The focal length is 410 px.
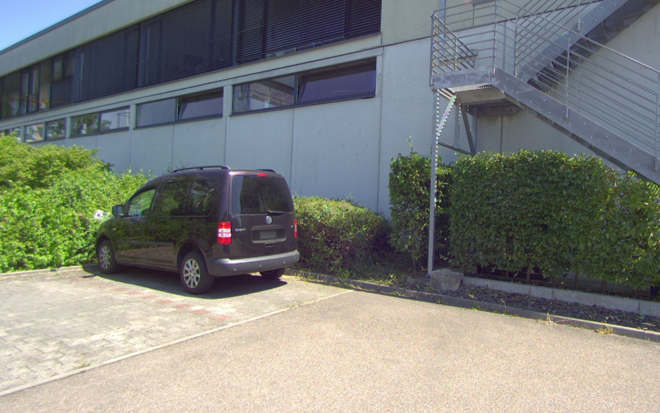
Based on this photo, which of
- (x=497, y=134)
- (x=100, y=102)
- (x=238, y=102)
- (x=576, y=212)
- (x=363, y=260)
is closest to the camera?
(x=576, y=212)

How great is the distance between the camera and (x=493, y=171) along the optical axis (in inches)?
237

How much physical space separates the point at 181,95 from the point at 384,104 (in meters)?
9.58

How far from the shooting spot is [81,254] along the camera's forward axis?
8656 mm

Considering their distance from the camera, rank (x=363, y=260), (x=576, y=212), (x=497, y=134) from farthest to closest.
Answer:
(x=497, y=134)
(x=363, y=260)
(x=576, y=212)

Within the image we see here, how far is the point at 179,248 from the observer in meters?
6.58

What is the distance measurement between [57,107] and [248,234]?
63.2 feet

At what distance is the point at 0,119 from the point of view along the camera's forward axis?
2547 cm

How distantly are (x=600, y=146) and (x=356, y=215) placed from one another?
4.16 meters

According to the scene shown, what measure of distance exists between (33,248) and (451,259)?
25.1 ft

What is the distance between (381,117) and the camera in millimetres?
9852

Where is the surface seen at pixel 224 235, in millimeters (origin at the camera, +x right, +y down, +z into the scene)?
(-1497, 395, 6038)

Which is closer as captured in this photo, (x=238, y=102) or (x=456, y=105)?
(x=456, y=105)

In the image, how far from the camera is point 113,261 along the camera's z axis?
7775mm

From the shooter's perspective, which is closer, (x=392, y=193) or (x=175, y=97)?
(x=392, y=193)

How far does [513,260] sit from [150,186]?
5978mm

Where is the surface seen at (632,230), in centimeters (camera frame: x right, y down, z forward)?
(382, 29, 498)

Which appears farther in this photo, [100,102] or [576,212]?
[100,102]

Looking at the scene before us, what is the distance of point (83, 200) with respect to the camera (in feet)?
29.3

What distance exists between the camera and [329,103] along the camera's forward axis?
10803 mm

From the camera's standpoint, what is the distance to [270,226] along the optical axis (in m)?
6.58

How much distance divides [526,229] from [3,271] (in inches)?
335

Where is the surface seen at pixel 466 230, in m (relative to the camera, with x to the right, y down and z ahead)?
(2.11, 0.36, 6.26)
